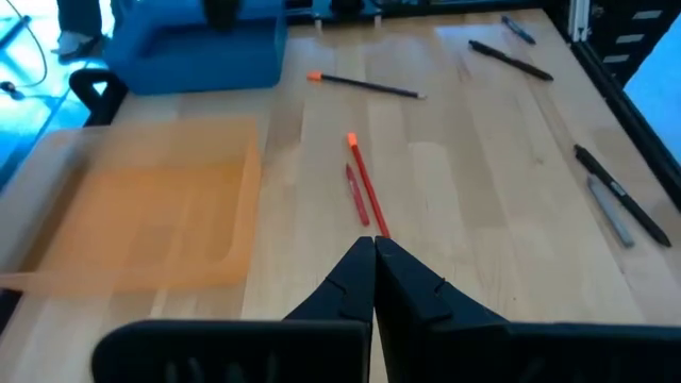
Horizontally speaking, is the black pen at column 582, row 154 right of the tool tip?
yes
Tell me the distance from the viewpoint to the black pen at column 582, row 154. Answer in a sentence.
The depth is 416 millimeters.
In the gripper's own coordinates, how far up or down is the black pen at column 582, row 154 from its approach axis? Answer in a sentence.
Move 40 millimeters down.
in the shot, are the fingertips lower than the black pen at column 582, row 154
Yes.
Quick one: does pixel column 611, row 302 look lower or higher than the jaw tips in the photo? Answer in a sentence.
Pixel column 611, row 302 is lower in the photo.
